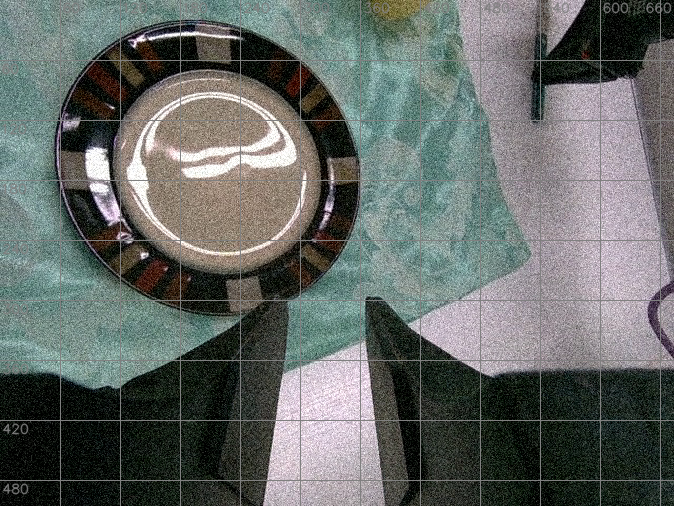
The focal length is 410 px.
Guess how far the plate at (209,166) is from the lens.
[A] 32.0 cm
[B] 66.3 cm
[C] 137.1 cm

[A]

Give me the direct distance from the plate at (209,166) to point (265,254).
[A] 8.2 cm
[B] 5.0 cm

[A]

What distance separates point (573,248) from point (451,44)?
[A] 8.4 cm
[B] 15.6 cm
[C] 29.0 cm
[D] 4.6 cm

[C]

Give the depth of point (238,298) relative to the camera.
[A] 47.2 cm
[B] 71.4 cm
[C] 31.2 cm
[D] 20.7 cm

[C]

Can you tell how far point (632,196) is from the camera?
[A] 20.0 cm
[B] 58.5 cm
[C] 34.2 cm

[B]

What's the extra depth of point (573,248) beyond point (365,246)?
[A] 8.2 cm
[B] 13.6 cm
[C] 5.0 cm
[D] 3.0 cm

[B]

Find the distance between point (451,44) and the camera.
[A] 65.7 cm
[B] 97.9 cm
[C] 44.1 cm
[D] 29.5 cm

[C]

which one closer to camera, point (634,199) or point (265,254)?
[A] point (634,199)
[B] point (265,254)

[B]

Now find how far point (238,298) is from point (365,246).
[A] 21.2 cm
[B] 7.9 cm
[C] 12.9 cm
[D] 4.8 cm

[C]

